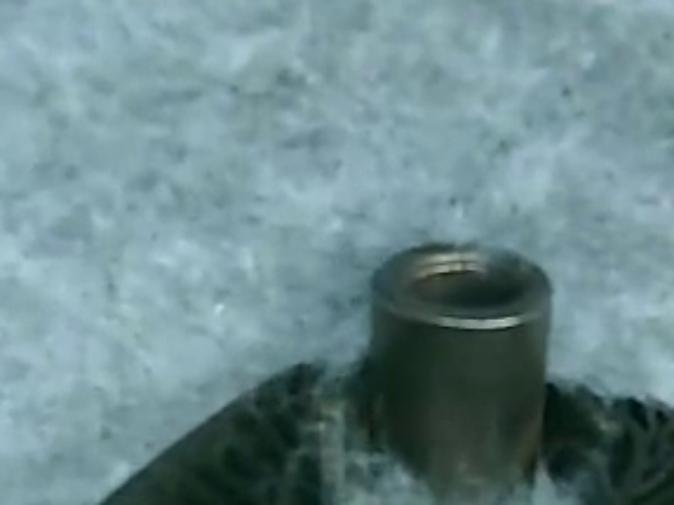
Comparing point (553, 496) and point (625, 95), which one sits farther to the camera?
point (553, 496)

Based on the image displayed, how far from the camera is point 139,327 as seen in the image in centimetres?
11.6

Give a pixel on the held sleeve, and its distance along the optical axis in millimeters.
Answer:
(459,353), 100 millimeters

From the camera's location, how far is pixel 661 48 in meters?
0.092

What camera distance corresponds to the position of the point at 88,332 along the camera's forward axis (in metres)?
0.117

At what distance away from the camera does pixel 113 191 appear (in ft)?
0.358

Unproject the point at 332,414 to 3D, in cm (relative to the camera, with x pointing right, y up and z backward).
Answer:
(0.0, -1.6, -10.8)

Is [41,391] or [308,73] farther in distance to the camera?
[41,391]

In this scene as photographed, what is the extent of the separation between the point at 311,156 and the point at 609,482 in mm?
42

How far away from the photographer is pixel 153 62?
0.102 metres

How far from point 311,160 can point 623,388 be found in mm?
40

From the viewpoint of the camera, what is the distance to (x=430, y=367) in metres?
0.101

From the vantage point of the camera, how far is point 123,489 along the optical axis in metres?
0.100

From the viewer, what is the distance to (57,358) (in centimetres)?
11.9

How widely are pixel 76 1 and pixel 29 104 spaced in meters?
0.012

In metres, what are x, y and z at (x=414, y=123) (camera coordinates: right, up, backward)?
(0.007, 0.012, -0.100)

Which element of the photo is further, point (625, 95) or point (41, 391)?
point (41, 391)
